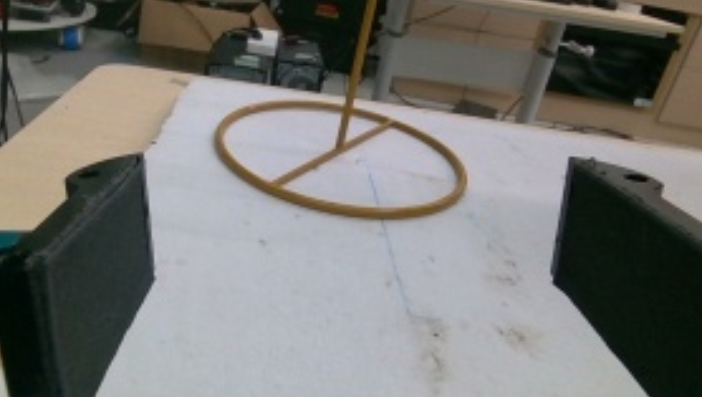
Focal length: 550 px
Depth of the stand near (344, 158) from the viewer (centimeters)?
37.8 cm

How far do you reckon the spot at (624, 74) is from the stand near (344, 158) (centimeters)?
272.6 cm

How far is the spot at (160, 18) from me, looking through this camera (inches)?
89.1 in

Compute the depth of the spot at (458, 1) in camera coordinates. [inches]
61.1 in

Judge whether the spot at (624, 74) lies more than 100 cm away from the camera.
yes

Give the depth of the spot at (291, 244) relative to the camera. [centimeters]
26.9 cm

